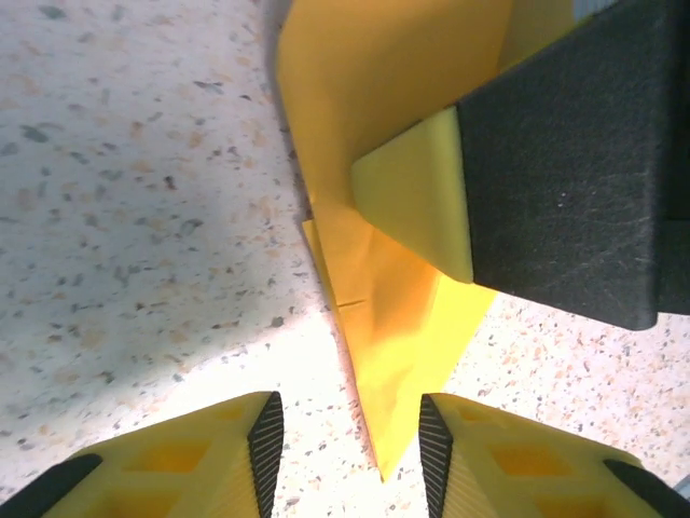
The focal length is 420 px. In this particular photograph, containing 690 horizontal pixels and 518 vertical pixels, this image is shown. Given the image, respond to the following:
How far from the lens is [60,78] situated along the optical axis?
0.306 ft

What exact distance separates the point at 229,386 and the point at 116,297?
40 mm

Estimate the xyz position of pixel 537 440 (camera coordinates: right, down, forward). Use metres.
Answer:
(0.032, 0.030, 0.069)

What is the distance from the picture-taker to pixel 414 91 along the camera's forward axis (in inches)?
4.93

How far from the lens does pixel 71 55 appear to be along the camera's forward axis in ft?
0.306

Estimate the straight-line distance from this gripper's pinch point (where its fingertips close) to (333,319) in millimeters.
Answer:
41

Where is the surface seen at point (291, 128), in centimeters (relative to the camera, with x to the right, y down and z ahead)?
(-1.4, -3.5, 11.3)

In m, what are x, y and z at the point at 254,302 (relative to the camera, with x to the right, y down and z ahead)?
(-0.026, 0.013, 0.120)

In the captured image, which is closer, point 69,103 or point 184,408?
point 69,103

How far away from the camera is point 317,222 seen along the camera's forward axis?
0.393 ft

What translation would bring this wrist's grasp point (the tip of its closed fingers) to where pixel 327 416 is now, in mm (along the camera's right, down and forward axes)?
(-7, 17, 43)

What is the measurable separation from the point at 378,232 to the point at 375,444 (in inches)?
2.89

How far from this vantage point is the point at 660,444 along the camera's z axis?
219 mm

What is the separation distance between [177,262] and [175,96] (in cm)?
4.2

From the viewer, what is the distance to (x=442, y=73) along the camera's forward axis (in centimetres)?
12.8

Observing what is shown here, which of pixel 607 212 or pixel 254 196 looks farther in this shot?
pixel 254 196

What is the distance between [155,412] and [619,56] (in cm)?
12.7

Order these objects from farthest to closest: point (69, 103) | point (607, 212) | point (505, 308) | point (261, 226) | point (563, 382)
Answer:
point (563, 382) > point (505, 308) > point (261, 226) > point (69, 103) > point (607, 212)

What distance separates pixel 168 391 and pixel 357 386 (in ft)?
0.186

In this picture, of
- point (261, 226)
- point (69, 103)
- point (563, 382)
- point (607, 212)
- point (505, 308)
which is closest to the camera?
point (607, 212)

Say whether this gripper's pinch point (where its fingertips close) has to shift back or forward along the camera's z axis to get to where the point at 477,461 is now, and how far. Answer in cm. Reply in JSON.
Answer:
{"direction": "back", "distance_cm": 3.1}

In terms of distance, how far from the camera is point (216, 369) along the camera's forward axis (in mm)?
120

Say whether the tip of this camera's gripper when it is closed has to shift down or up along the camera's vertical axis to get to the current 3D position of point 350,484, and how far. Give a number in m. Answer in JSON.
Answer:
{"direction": "down", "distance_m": 0.044}

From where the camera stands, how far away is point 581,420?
0.621 ft

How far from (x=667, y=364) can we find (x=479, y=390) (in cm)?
12.0

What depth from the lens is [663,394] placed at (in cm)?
21.1

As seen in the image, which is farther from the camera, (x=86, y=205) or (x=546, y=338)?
(x=546, y=338)
